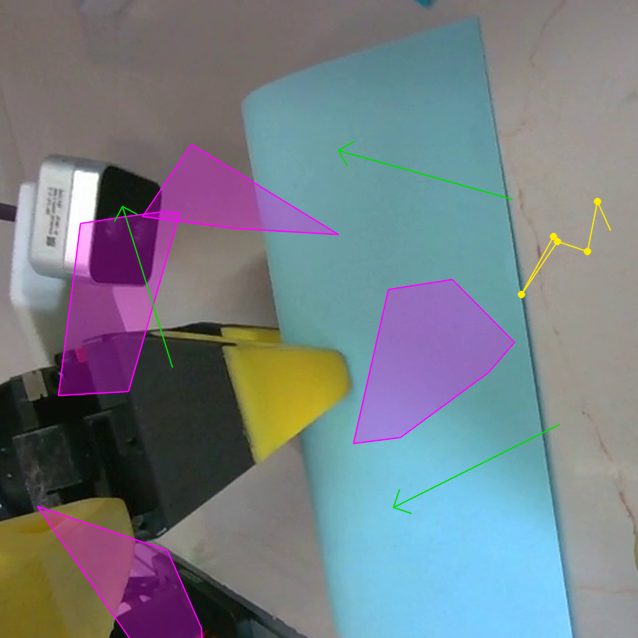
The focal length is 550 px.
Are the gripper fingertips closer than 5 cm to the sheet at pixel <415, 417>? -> no
